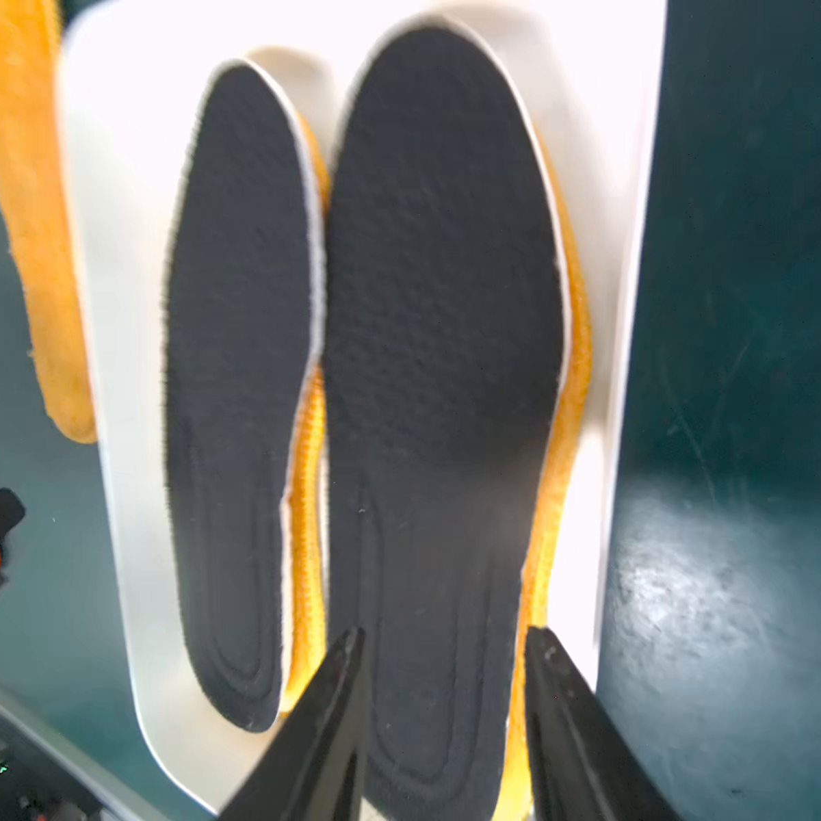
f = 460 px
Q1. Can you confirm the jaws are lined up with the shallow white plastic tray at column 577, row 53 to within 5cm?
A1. No

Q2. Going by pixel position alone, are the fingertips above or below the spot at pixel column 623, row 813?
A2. Above

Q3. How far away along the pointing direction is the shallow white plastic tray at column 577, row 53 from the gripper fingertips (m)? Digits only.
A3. 0.077

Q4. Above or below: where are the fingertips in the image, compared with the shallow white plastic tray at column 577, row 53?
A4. Below

